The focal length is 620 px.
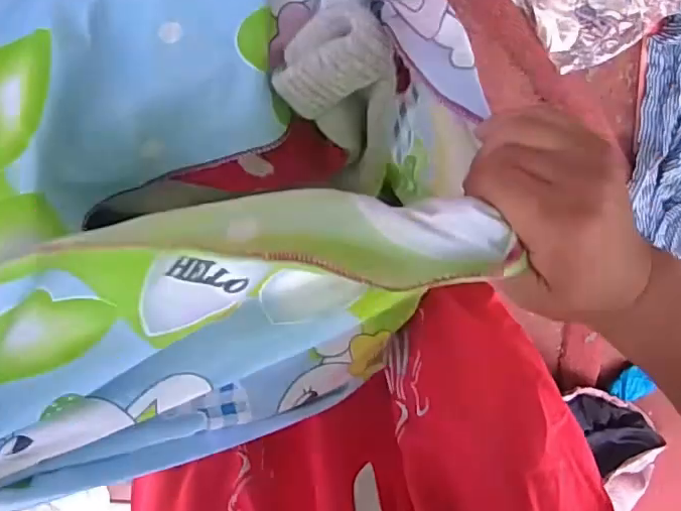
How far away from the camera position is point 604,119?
929mm

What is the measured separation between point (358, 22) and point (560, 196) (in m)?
0.19

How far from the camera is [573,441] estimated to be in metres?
0.61

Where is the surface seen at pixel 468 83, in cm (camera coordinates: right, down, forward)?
(8.0, -10.7, 36.9)

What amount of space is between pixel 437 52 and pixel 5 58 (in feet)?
1.02

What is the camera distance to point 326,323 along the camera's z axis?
61.4 centimetres

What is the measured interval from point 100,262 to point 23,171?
8.7cm

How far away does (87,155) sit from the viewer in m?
0.45

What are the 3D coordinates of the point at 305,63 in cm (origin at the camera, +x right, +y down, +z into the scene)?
(-2.3, -13.6, 42.5)

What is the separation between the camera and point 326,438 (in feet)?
2.55

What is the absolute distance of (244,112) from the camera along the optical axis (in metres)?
0.47

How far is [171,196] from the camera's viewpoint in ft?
1.70

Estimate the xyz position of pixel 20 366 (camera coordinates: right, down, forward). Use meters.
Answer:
(-0.241, 0.081, 0.417)

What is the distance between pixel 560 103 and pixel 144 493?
33.40 inches

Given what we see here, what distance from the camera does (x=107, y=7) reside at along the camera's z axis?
0.42m

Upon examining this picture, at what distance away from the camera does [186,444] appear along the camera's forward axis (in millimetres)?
559
